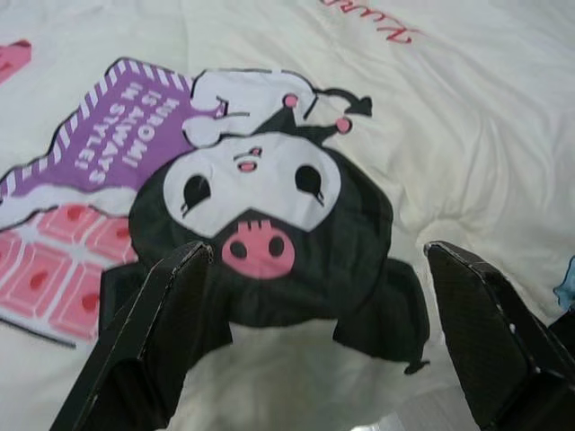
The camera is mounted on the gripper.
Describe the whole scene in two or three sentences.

A cream-white printed fabric fills the view, with a large black and white cartoon character in the middle, appearing upside down. A purple panel with white lettering and a pink block pattern are printed to the left, and some red script is near the top. Two dark gripper fingers reach in from the bottom left and bottom right.

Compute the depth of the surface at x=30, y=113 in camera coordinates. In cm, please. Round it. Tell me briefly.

24 cm or so.

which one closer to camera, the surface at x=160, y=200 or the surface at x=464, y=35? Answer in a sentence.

That's the surface at x=160, y=200.

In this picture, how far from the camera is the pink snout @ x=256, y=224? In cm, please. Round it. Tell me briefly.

20 cm.

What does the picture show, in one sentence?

A pale fabric with a cartoon print, seen between the two black fingers of a gripper.

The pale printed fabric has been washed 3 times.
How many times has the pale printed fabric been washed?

The pale printed fabric has been washed 3 times.

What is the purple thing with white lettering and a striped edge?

A printed text panel

